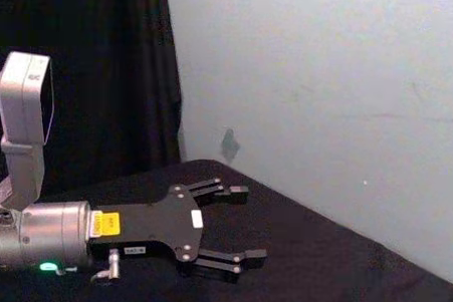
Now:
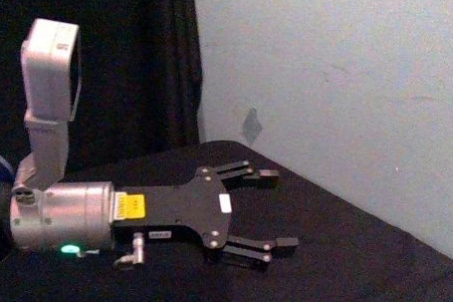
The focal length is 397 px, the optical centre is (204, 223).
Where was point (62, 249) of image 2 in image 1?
[41, 267]
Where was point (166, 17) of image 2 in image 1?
[144, 42]
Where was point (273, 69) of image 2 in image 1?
[247, 90]
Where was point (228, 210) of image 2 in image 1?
[200, 225]
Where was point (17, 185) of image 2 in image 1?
out of view
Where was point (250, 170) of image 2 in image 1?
[221, 186]
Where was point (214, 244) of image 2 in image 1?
[186, 257]
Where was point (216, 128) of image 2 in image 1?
[196, 148]
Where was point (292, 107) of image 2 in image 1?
[267, 126]
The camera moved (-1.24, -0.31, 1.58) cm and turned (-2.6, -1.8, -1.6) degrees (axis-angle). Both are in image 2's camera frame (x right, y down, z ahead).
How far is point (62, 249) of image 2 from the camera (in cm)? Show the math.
Match in image 1: (41, 267)
Lens distortion: small
Without the rotation = (41, 267) rotated by (2.6, 1.8, 1.6) degrees = (55, 244)
Shift in x = 55 - 62 = -7 px, too small to triangulate
Estimated depth: about 31.3 cm
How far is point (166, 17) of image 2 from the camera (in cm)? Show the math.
Match in image 1: (144, 42)
Lens distortion: small
Without the rotation = (144, 42) rotated by (2.6, 1.8, 1.6) degrees = (161, 19)
Shift in x = 161 - 166 = -5 px, too small to triangulate
Estimated depth: about 81.9 cm
